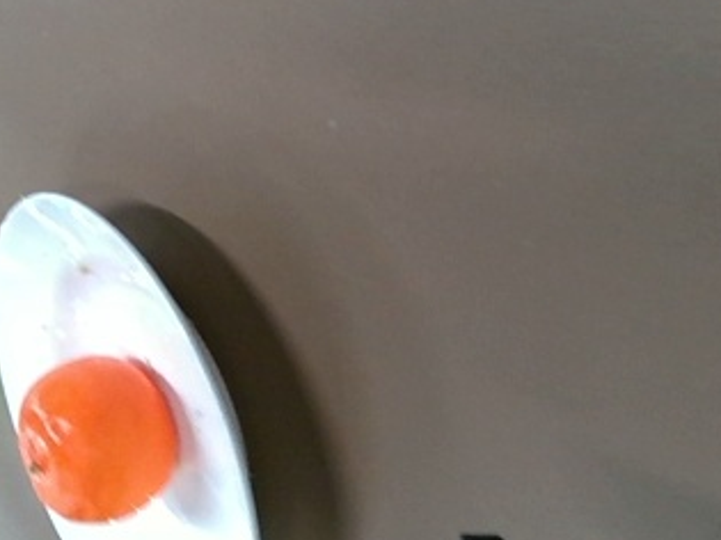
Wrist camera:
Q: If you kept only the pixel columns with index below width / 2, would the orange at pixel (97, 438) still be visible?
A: yes
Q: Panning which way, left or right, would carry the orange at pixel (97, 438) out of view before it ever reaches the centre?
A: right
